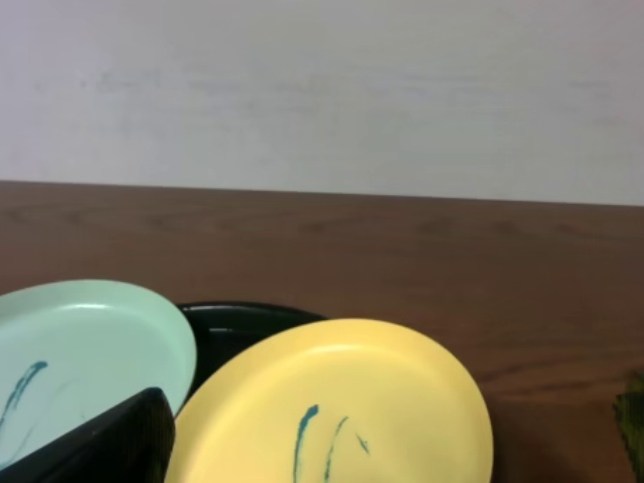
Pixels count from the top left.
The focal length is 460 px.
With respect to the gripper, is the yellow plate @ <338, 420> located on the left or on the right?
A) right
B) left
B
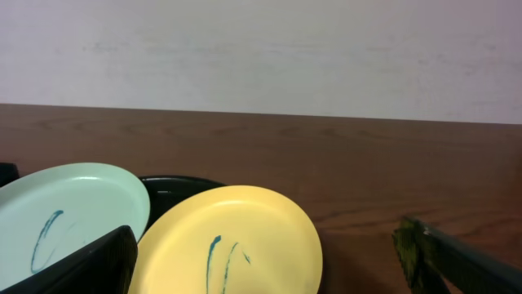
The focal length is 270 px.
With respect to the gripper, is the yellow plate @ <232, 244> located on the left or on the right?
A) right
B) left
B
